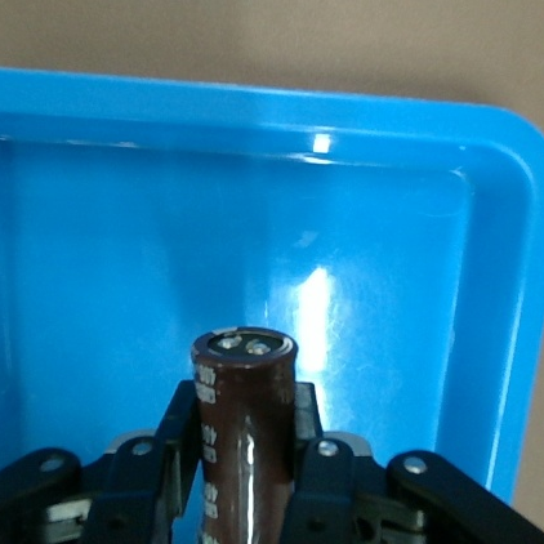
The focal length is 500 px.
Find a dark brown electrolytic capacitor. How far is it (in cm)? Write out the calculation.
Pixel: (245, 382)
Endpoints: (203, 435), (291, 435)
Size in pixels = 291 - 203 = 88 px
Actual size: about 2.3 cm
Depth = focal length * actual size / size in pixels = 500 * 2.3 / 88 = 13.1 cm
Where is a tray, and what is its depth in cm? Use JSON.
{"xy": [65, 224], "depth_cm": 20.5}
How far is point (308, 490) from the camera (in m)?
0.097
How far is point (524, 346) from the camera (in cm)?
20.1
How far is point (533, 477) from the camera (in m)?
0.249
